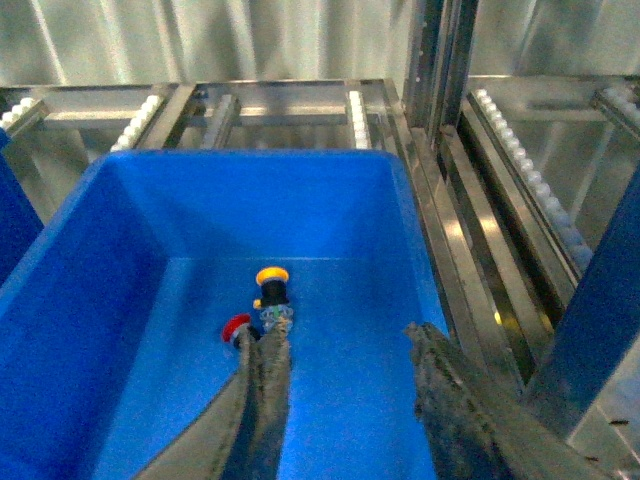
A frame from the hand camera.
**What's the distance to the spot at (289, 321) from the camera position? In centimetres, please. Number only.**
46.3

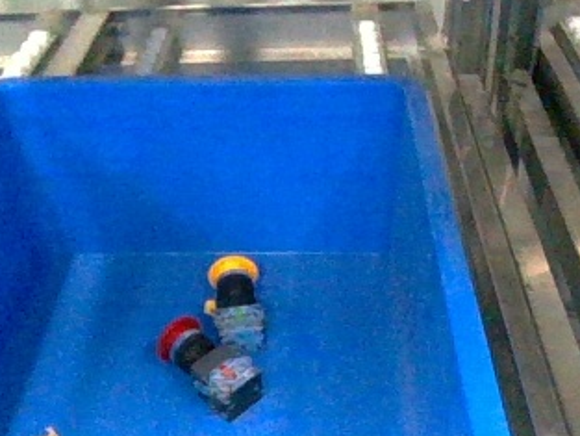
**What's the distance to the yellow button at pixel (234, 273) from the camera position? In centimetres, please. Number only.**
60.2

